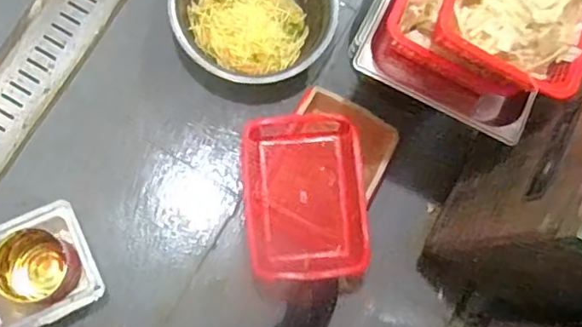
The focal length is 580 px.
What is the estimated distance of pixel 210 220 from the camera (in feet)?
4.767

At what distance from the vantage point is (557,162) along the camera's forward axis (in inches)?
35.74

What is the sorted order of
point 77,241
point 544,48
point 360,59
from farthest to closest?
point 77,241, point 360,59, point 544,48

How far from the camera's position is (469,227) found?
114.5 cm

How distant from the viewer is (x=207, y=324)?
1417 millimetres

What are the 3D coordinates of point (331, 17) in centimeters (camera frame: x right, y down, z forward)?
(9.9, -36.1, 144.3)

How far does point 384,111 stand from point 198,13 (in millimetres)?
558

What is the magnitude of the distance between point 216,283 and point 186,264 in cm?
9.0

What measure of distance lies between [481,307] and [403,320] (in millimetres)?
202

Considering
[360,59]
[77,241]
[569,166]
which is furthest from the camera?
[77,241]

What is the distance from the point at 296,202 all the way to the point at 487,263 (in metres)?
0.490

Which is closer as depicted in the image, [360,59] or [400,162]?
[360,59]

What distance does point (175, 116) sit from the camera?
151.1cm

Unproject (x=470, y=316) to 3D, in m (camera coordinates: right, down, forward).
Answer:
(0.443, 0.379, 1.465)

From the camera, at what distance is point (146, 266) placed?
141.7cm

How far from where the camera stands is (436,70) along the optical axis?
1067mm

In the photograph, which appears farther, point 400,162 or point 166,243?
point 400,162

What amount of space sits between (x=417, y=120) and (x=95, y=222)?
863 mm

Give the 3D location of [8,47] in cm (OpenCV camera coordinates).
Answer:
(-74.4, -30.5, 149.7)

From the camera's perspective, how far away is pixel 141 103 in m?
1.519

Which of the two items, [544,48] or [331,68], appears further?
[331,68]

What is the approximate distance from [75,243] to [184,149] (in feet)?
1.165

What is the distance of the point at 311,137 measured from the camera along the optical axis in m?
1.443
